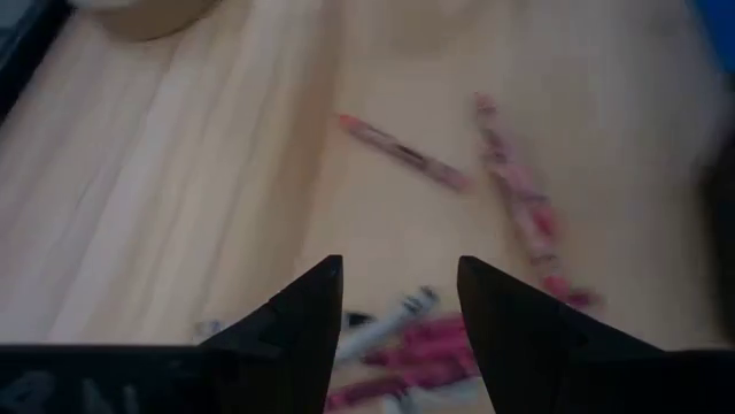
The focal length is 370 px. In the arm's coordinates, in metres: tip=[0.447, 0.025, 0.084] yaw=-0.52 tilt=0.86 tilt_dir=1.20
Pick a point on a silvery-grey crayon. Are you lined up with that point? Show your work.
Silvery-grey crayon: at (417, 304)
Going straight down, the gripper lands at: (419, 326)
Error right in the image ≈ 0.000 m
Error up in the image ≈ 0.010 m
Image right, in the arm's axes = (cos(yaw), sin(yaw)) = (cos(-0.52), sin(-0.52)) = (0.868, -0.497)
Image up, in the arm's axes = (-sin(yaw), cos(yaw)) = (0.497, 0.868)
Move = error right × image right + error up × image up = 0.000 × (0.868, -0.497) + 0.010 × (0.497, 0.868) = (0.005, 0.009) m
New position = tip + move = (0.447, 0.025) + (0.005, 0.009) = (0.452, 0.034) m
Length of the move = √(0.005² + 0.009²) = 0.010 m
Lined up (within 0.02 m)? 0.010 < 0.02, so yes
